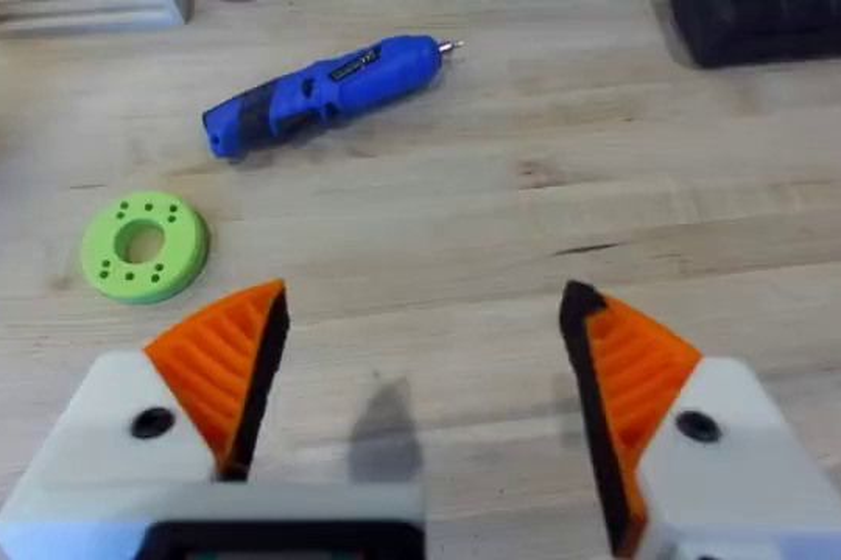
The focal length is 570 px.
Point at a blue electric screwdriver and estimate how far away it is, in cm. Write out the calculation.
Position in the image: (341, 86)
Edges: (207, 133), (462, 44)
Size in pixels = sqrt((462 - 207)**2 + (133 - 44)**2) = 270 px
Real size ~ 23.2 cm
Distance = focal length * real size / size in pixels = 570 * 23.2 / 270 = 49.0 cm
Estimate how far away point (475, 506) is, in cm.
37.9
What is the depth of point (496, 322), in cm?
42.5
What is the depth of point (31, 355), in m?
0.414
